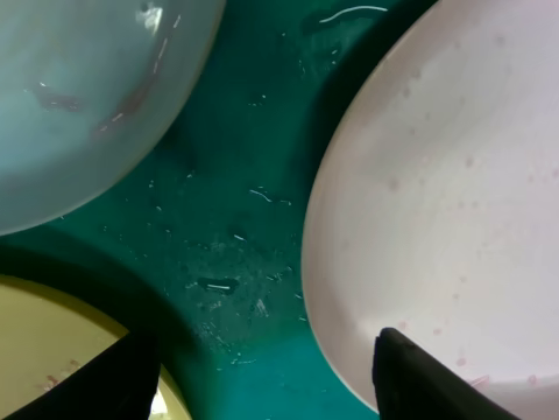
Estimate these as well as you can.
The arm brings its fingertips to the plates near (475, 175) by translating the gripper 7.4 cm right, 2.6 cm up and 5.3 cm forward.
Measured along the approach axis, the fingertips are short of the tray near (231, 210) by 5.2 cm.
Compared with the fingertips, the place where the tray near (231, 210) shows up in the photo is higher.
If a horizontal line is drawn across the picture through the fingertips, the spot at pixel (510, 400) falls below it.
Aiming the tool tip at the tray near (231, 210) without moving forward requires 1.2 cm left and 1.2 cm up.
